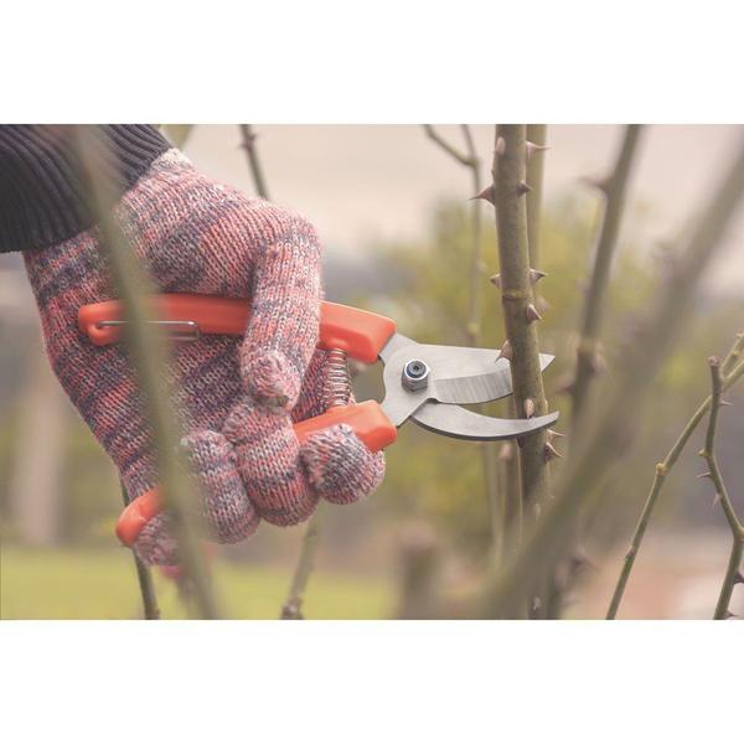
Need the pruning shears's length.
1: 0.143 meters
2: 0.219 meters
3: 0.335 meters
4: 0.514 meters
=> 2
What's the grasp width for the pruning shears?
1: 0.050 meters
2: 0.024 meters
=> 1
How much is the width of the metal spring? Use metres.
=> 0.011 meters.
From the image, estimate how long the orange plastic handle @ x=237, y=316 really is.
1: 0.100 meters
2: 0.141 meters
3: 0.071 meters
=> 2
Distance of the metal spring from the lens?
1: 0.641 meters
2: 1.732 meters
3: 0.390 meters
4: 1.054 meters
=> 1
